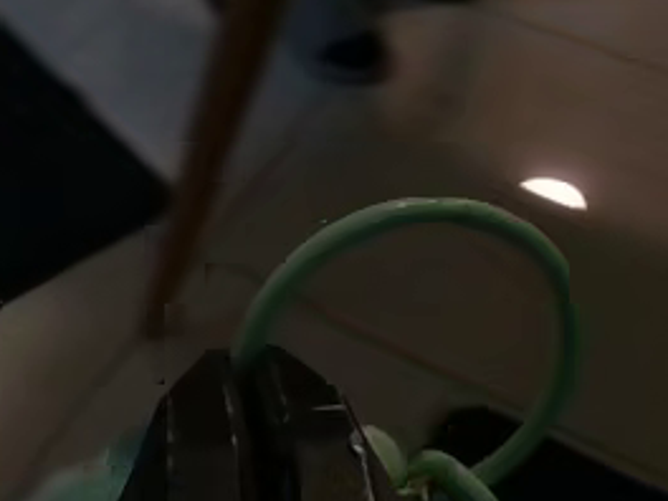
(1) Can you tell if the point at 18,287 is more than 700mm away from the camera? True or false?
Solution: True
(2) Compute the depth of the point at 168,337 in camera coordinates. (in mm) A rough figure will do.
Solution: Approximately 985mm
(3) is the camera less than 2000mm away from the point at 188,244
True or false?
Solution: True
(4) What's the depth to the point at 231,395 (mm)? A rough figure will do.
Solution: Approximately 96mm
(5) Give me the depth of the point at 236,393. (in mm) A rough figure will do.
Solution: Approximately 98mm
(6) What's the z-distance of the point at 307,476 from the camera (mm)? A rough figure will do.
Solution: Approximately 81mm
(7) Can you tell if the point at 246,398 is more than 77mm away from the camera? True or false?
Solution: True
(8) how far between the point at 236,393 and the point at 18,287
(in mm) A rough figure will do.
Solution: Approximately 963mm
